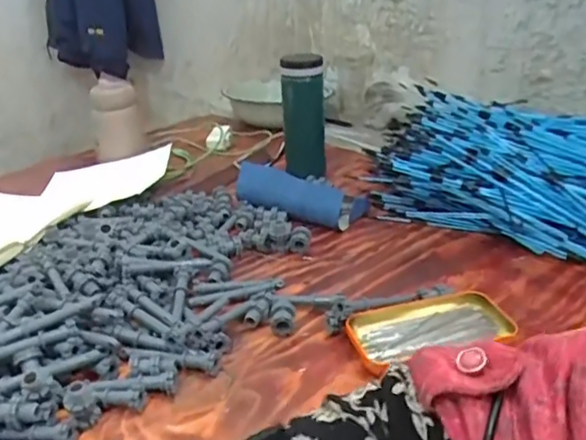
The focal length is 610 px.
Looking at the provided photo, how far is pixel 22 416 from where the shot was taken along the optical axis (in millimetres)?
462

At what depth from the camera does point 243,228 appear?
2.571 feet

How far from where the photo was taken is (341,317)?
22.58 inches

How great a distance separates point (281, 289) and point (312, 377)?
13.9cm

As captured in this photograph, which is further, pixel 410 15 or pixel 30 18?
pixel 30 18

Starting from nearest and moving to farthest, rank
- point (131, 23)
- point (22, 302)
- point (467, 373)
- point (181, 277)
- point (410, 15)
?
point (467, 373) < point (22, 302) < point (181, 277) < point (410, 15) < point (131, 23)

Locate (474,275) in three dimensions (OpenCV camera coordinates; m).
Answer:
(0.206, 0.062, 0.690)

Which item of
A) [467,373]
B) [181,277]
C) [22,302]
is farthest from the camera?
[181,277]

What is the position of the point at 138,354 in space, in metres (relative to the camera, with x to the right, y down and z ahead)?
(-0.141, 0.123, 0.557)

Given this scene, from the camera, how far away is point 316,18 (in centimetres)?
142.4

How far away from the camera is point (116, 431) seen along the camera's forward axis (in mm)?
489

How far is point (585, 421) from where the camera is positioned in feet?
0.70

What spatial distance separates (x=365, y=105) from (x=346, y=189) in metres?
0.51

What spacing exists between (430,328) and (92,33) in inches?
59.83

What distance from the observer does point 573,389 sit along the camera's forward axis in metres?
0.23

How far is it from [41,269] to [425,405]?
0.53 m

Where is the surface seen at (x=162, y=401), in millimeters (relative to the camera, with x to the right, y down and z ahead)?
(-110, 153, 514)

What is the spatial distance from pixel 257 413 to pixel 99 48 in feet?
4.94

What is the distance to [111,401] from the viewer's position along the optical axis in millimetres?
501

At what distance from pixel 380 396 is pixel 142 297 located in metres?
0.41

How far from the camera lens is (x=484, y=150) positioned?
2.594 ft

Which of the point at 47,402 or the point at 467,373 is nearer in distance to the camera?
the point at 467,373

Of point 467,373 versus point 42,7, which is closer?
point 467,373
